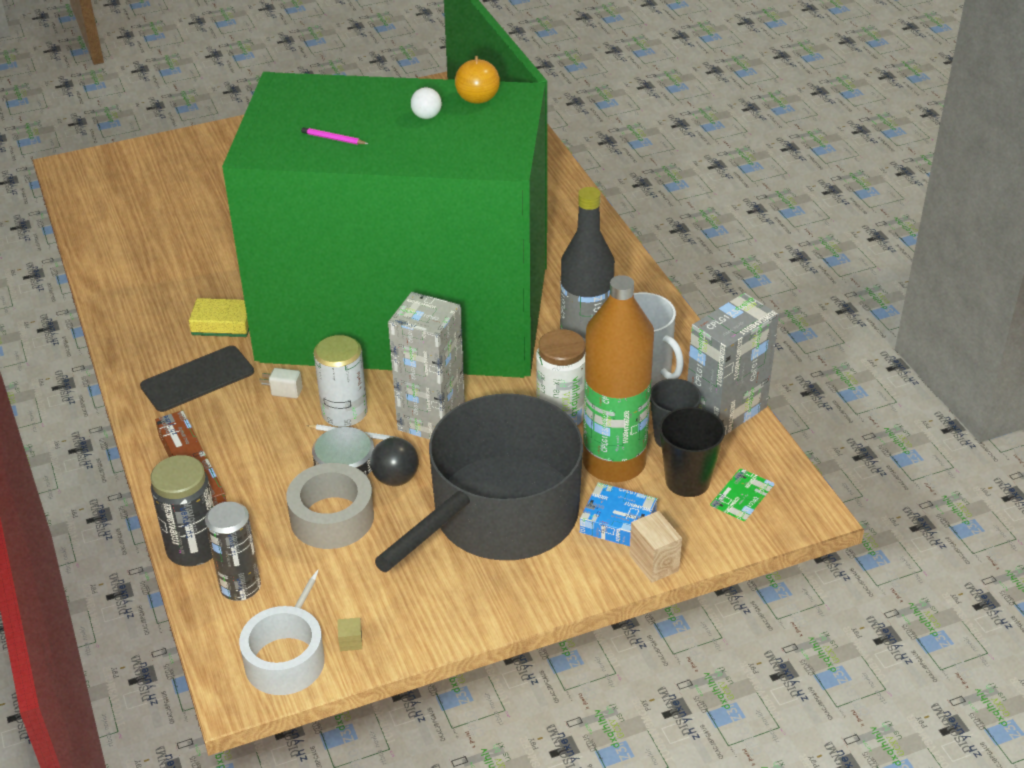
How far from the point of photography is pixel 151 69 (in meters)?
4.757

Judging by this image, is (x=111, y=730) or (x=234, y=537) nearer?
(x=234, y=537)

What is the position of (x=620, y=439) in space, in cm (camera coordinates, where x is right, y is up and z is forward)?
(14.5, -7.4, 204.5)

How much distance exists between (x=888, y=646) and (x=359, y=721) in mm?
1050

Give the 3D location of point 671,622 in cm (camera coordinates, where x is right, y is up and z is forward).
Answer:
(32.1, -48.1, 309.4)

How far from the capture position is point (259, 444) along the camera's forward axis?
2.164 m

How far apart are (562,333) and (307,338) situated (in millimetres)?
391

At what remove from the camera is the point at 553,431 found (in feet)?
6.802

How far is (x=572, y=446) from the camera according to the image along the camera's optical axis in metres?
2.044

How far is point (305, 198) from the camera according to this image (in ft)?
6.842

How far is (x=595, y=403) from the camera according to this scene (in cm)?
201.8

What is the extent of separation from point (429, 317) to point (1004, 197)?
5.205 ft

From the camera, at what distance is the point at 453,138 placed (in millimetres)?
2113

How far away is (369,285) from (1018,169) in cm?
153.9

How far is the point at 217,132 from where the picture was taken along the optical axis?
2.774 meters

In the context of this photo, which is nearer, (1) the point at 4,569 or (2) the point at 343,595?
(1) the point at 4,569

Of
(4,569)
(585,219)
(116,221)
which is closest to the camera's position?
(4,569)
